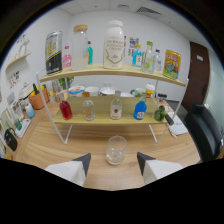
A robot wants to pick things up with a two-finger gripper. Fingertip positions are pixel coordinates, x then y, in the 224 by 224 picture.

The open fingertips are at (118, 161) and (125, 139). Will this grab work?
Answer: No

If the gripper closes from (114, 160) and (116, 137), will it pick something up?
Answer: No

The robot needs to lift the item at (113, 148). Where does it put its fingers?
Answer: [[104, 145], [129, 149]]

